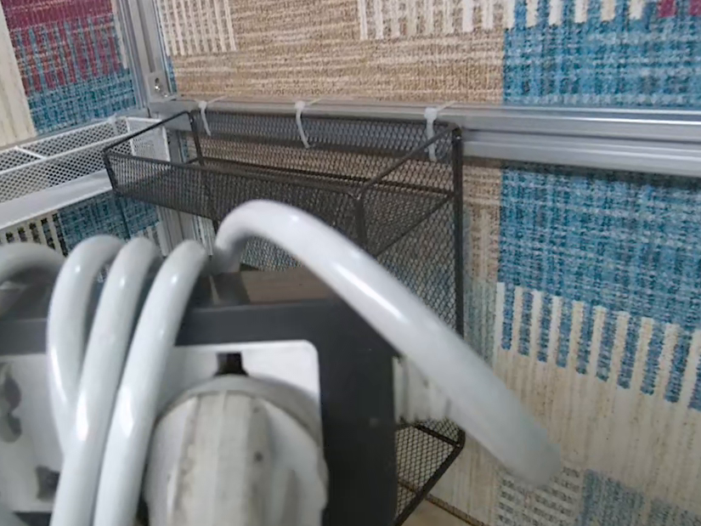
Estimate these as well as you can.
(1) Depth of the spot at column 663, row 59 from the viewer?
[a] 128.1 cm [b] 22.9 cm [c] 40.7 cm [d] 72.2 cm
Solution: c
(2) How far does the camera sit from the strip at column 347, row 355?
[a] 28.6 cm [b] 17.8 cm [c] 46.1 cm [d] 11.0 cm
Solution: d
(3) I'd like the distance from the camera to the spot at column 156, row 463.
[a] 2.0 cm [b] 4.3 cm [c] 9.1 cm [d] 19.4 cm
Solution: c
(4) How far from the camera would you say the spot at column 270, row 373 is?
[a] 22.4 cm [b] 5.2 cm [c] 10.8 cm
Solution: c
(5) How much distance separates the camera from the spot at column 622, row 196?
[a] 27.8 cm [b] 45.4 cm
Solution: b
